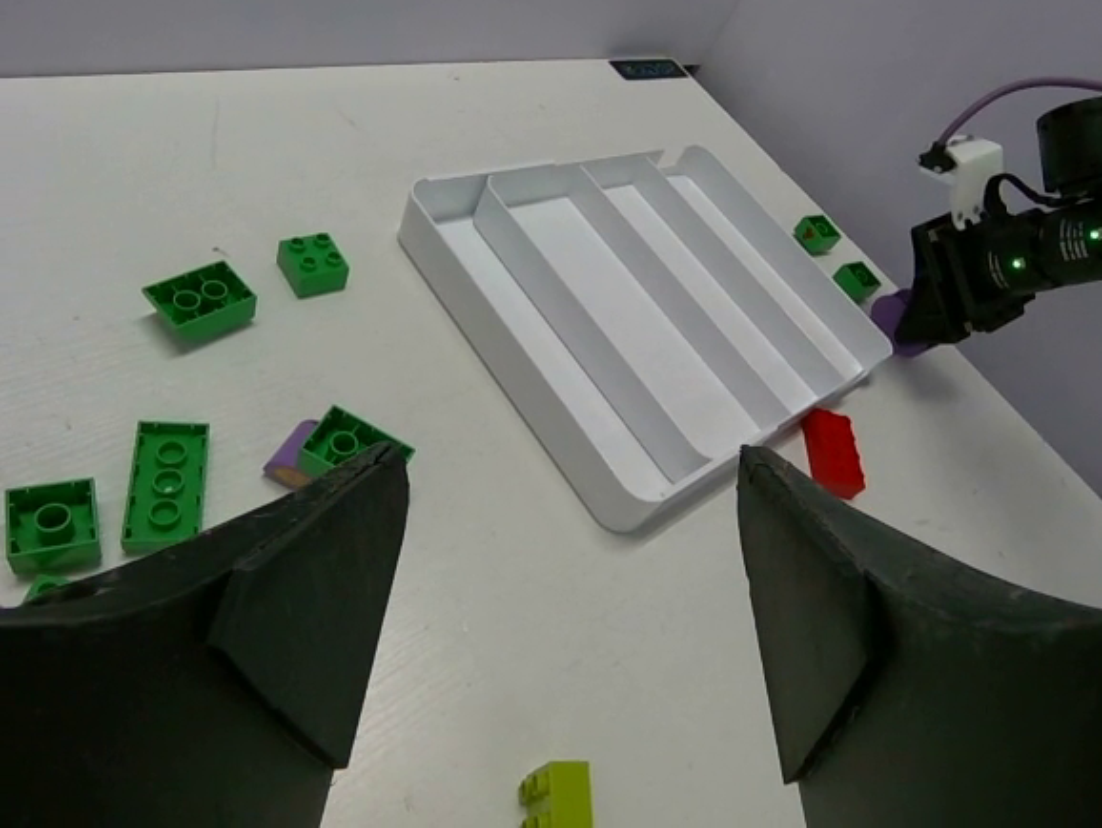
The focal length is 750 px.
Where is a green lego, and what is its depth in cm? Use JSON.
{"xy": [172, 451], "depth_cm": 36.5}
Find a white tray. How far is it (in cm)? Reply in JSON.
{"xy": [654, 323], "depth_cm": 57.5}
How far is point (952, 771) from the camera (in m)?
0.063
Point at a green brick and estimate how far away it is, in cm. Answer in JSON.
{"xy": [52, 517], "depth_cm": 31.9}
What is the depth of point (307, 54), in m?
0.584
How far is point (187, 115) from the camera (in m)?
0.510
